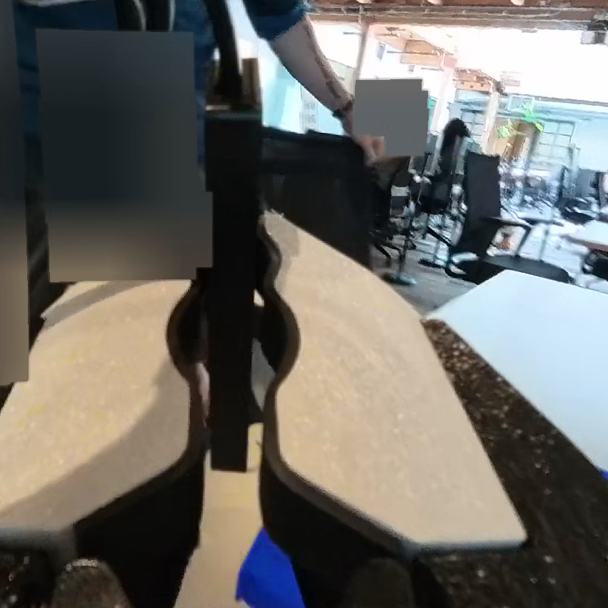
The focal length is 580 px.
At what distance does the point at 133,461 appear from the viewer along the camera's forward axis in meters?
0.071

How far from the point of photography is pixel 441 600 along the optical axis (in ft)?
0.211

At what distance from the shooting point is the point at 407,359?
9.1 cm

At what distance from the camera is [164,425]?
0.076 metres

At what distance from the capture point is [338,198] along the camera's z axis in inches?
45.83

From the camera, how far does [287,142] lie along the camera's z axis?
3.326 feet
